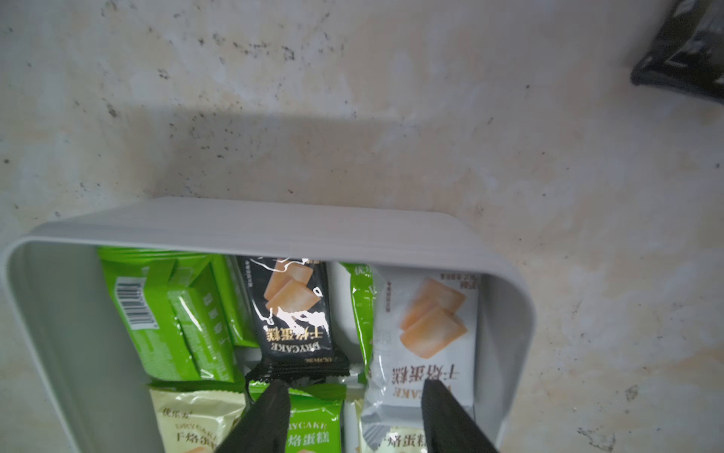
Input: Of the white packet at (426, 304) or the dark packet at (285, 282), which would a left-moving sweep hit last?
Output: the dark packet
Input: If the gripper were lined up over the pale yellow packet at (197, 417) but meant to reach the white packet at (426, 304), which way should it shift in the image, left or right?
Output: right
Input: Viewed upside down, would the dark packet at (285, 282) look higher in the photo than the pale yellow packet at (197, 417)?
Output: no
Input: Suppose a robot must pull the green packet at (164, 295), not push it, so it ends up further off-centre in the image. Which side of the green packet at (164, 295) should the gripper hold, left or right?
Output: left
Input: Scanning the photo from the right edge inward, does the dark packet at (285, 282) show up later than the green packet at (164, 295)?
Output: no
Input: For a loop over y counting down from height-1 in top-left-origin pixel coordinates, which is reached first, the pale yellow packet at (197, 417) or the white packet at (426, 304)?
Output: the pale yellow packet
